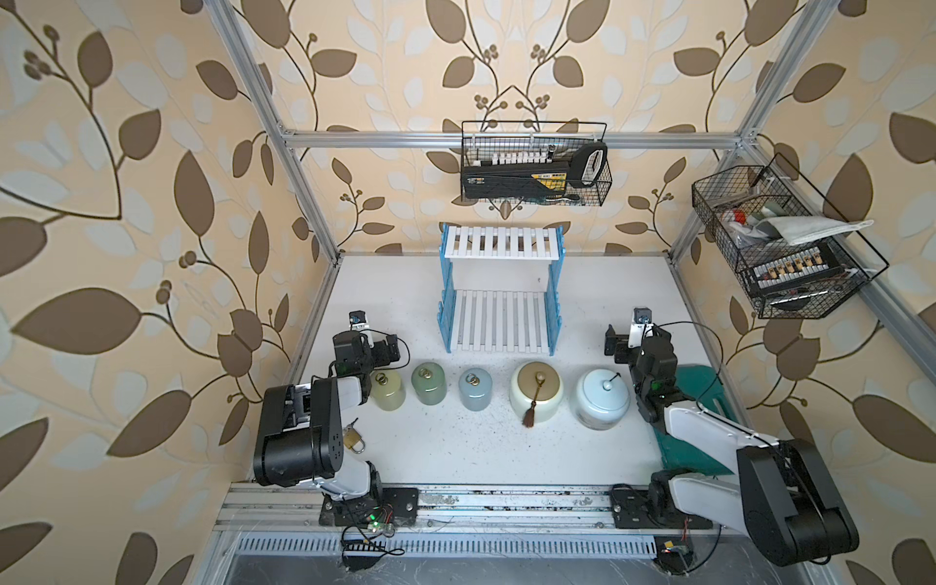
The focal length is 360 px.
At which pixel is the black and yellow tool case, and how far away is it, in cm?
(586, 169), 88.4 cm
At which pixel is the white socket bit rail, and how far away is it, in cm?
(498, 159), 84.5 cm
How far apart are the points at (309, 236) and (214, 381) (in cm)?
53.1
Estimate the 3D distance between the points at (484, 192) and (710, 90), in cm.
58.9
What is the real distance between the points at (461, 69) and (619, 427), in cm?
91.8
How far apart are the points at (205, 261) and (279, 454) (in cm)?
47.6
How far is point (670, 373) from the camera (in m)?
0.67
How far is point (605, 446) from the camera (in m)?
0.84
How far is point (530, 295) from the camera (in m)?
1.10
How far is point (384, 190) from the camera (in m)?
1.07
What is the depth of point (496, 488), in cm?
77.7
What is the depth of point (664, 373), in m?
0.67
